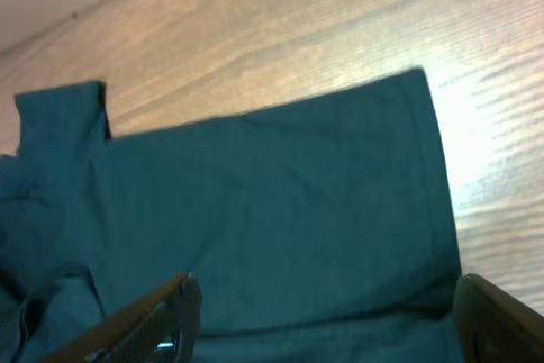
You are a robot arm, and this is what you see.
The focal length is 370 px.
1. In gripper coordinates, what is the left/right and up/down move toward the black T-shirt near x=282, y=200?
4.6 centimetres left, 12.1 centimetres down
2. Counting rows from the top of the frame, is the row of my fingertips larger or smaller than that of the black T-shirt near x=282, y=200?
larger
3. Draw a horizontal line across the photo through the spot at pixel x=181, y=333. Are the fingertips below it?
no
